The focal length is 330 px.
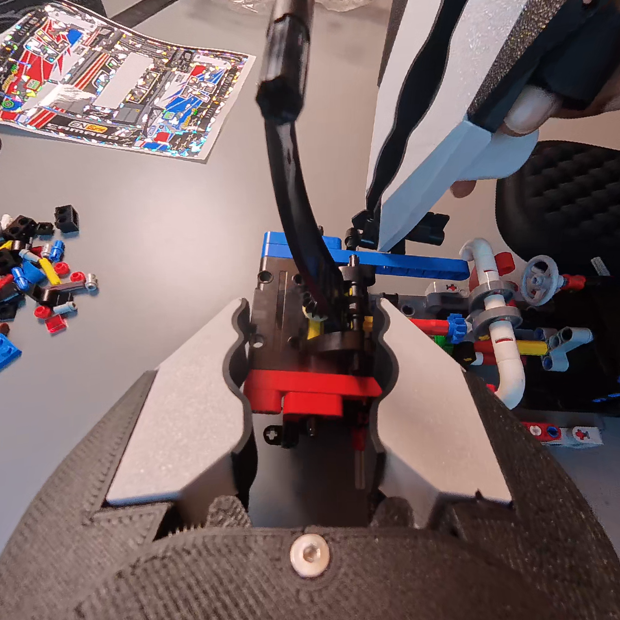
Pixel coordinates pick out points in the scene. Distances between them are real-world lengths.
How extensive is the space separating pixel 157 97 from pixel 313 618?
14.55 inches

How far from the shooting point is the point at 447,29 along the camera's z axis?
0.13m

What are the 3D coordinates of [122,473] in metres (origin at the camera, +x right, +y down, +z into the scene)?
(-0.037, 0.033, 0.064)

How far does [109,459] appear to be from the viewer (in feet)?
0.22

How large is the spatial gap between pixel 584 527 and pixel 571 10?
0.411 ft

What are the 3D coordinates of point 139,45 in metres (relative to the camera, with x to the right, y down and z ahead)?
(-0.164, -0.253, 0.337)

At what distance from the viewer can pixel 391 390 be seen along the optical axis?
0.09 meters

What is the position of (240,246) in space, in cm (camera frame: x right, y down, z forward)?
(-4.6, -4.1, 22.2)

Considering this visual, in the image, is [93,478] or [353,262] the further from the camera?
[353,262]

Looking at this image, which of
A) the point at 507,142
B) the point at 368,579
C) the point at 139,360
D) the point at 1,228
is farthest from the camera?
the point at 1,228

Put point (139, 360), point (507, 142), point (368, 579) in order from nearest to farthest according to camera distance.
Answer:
point (368, 579) → point (507, 142) → point (139, 360)

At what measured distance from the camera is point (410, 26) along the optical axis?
0.457 ft

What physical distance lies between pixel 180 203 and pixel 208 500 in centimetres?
22.2

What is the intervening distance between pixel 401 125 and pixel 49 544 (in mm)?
172

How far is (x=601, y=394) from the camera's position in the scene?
13.8 centimetres

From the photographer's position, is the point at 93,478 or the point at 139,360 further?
the point at 139,360

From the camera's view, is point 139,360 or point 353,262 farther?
point 139,360

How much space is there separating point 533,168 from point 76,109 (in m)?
0.36

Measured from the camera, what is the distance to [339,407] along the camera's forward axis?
0.403 ft

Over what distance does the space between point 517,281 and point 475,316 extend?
0.337ft

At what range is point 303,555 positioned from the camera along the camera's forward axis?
4.9 cm

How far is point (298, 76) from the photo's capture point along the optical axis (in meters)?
0.07

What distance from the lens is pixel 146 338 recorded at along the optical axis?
0.19 meters
